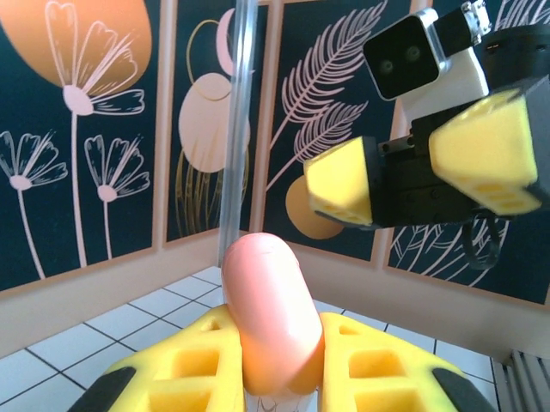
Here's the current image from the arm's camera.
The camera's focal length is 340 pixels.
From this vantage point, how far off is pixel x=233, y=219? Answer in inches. Around 38.9in.
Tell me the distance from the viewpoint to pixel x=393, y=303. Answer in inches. I'd say 32.1in.
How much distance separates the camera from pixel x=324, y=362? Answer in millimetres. Around 67mm.
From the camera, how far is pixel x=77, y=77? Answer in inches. The depth is 21.9in.
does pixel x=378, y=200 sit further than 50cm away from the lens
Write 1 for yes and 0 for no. 0
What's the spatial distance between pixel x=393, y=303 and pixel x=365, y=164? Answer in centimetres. That's roughly 68.5cm.
